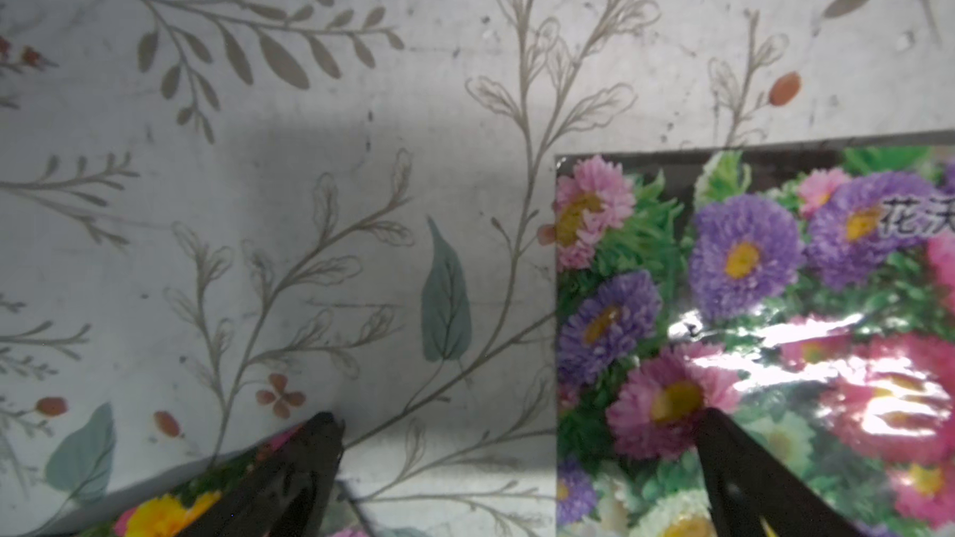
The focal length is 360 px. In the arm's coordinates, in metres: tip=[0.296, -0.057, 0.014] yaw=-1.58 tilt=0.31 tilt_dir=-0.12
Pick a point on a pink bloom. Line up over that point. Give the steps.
Pink bloom: pixel (676, 383)
Spot straight below the gripper: (511, 426)
Offset right in the image ≈ 0.044 m
Offset up in the image ≈ 0.012 m
Image right, in the arm's axes = (cos(yaw), sin(yaw)) = (cos(-1.58), sin(-1.58)) = (-0.009, -1.000)
Image up, in the arm's axes = (-sin(yaw), cos(yaw)) = (1.000, -0.009)
Move = offset right × image right + offset up × image up = 0.044 × (-0.009, -1.000) + 0.012 × (1.000, -0.009) = (0.012, -0.044) m
Target = tip + move = (0.296, -0.057) + (0.012, -0.044) = (0.308, -0.101) m
Distance to move = √(0.012² + (-0.044)²) = 0.046 m
Already lined up (within 0.02 m)? 0.046 ≥ 0.02, so no
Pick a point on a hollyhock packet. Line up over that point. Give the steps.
Hollyhock packet: pixel (797, 290)
Spot straight below the gripper: (511, 426)
Offset right in the image ≈ 0.073 m
Offset up in the image ≈ 0.036 m
Image right, in the arm's axes = (cos(yaw), sin(yaw)) = (cos(-1.58), sin(-1.58)) = (-0.009, -1.000)
Image up, in the arm's axes = (-sin(yaw), cos(yaw)) = (1.000, -0.009)
Move = offset right × image right + offset up × image up = 0.073 × (-0.009, -1.000) + 0.036 × (1.000, -0.009) = (0.035, -0.073) m
Target = tip + move = (0.296, -0.057) + (0.035, -0.073) = (0.331, -0.130) m
Distance to move = √(0.035² + (-0.073)²) = 0.081 m
Already lined up (within 0.02 m)? 0.081 ≥ 0.02, so no
